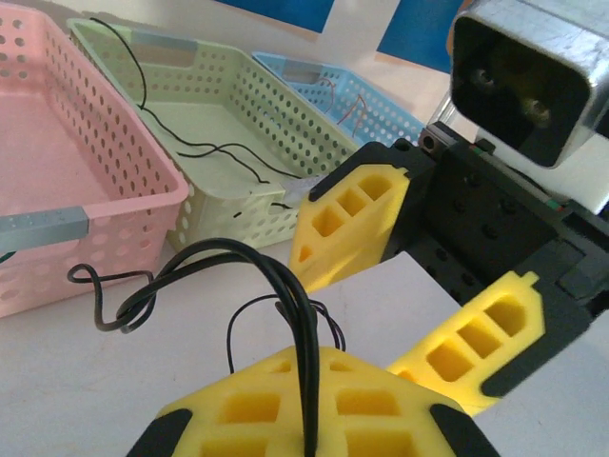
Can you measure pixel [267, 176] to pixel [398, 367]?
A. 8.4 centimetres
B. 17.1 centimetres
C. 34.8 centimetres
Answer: C
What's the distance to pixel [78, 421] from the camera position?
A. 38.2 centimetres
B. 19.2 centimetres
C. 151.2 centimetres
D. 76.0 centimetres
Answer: B
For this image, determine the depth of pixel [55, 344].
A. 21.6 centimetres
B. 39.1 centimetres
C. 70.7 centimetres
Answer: A
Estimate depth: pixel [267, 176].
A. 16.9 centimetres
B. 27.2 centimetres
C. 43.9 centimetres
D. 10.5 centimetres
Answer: C
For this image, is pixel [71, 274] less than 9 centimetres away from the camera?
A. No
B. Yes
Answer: A
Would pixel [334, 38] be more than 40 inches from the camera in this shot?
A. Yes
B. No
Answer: B
